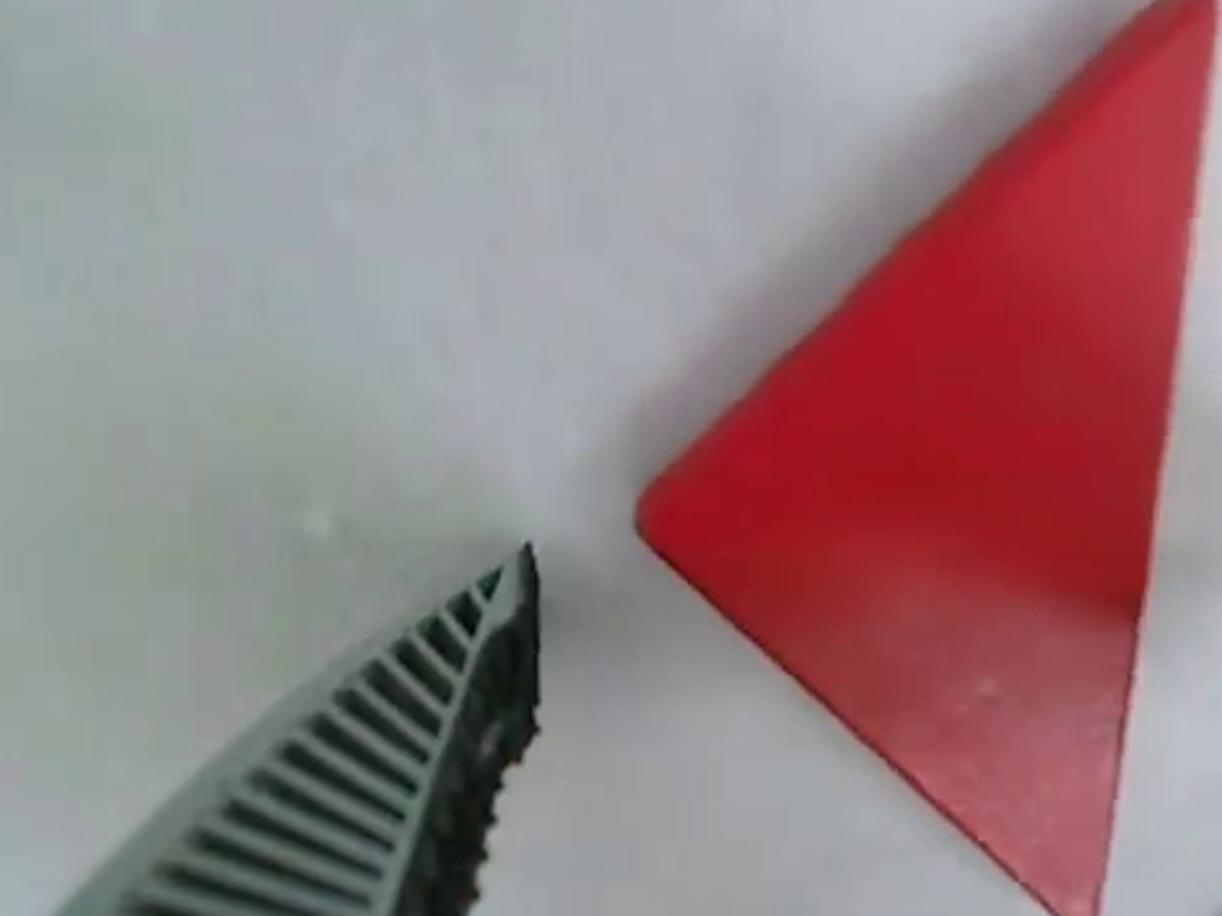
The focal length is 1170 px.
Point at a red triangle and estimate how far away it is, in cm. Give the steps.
Location: (969, 463)
Opposite edges: (735, 402), (1161, 464)
Apparent span = √((1161 − 735)² + (464 − 402)²) = 430 px
True span ≈ 4.3 cm
Depth = focal length × true span / apparent span = 1170 × 4.3 / 430 = 11.7 cm
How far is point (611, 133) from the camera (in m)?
0.111
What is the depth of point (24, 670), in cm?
13.2
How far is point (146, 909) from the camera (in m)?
0.080
